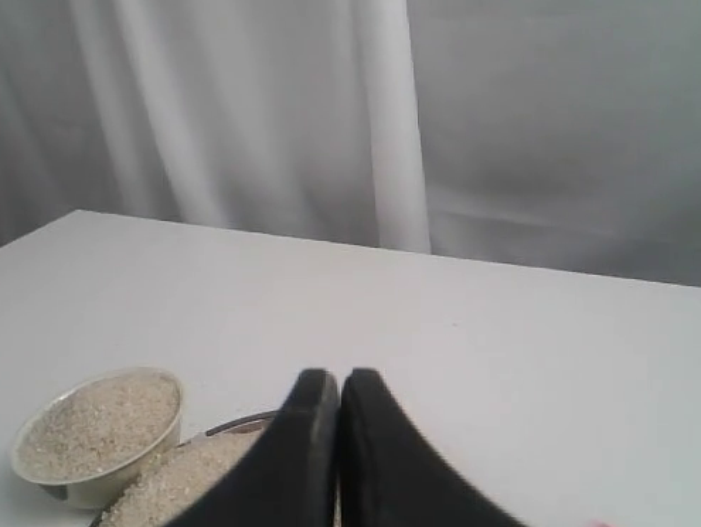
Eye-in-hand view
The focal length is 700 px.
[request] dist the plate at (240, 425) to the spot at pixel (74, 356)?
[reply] About 287 mm
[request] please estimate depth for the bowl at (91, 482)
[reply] About 465 mm
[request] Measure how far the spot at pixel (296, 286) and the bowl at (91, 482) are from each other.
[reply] About 341 mm
